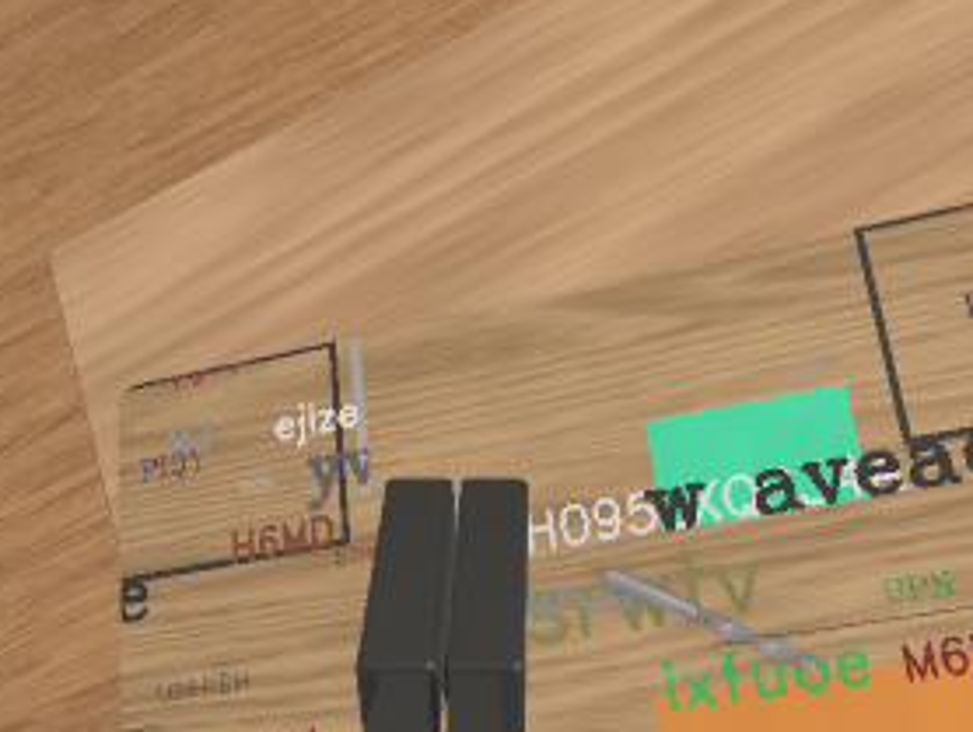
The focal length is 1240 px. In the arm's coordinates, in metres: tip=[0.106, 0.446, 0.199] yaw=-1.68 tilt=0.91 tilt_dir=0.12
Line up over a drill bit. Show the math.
Drill bit: at (705, 618)
Going straight down, the gripper lands at: (749, 614)
Offset right in the image ≈ -0.013 m
Offset up in the image ≈ -0.001 m
Image right, in the arm's axes = (cos(yaw), sin(yaw)) = (cos(-1.68), sin(-1.68)) = (-0.109, -0.994)
Image up, in the arm's axes = (-sin(yaw), cos(yaw)) = (0.994, -0.109)
Move = offset right × image right + offset up × image up = -0.013 × (-0.109, -0.994) + (-0.001) × (0.994, -0.109) = (0.000, 0.013) m
New position = tip + move = (0.106, 0.446) + (0.000, 0.013) = (0.106, 0.459) m
Distance to move = √(0.000² + 0.013²) = 0.013 m
Lined up before moving (within 0.02 m)? 0.013 < 0.02, so yes
